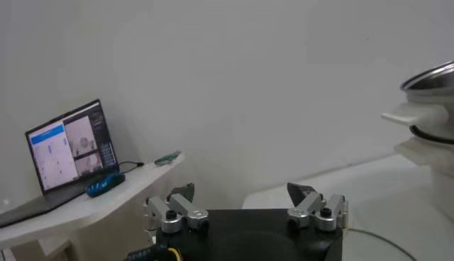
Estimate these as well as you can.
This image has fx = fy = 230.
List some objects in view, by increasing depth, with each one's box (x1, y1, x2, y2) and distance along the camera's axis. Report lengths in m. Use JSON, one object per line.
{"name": "white electric pot", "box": [382, 62, 454, 218], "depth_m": 0.295}
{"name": "blue computer mouse", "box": [86, 172, 126, 197], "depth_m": 0.518}
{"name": "black laptop", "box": [0, 99, 118, 228], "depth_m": 0.802}

